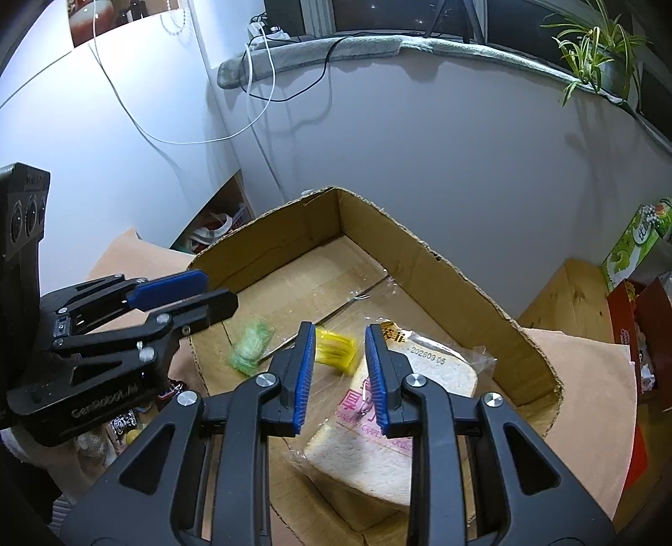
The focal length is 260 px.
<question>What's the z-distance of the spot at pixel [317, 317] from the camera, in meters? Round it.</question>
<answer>roughly 0.22 meters</answer>
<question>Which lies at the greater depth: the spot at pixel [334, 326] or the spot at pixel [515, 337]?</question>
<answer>the spot at pixel [334, 326]</answer>
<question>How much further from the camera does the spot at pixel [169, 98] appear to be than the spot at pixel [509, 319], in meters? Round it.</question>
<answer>roughly 0.25 meters</answer>
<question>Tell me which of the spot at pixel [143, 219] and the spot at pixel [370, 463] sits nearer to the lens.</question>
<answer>the spot at pixel [370, 463]</answer>
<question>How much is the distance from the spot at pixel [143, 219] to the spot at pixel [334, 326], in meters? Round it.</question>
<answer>roughly 0.48 meters</answer>
